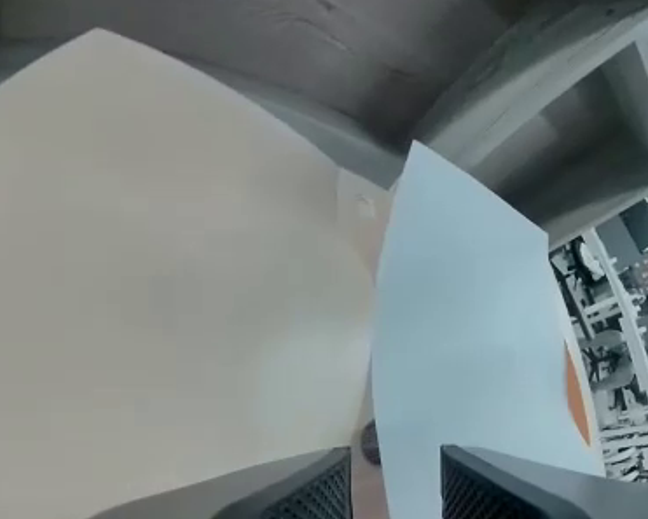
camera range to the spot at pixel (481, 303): 19.7 cm
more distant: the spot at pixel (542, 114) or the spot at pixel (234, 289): the spot at pixel (542, 114)
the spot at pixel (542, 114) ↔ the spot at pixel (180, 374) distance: 49.1 cm
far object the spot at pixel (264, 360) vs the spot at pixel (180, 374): the spot at pixel (264, 360)
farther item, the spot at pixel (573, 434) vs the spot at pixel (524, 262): the spot at pixel (524, 262)
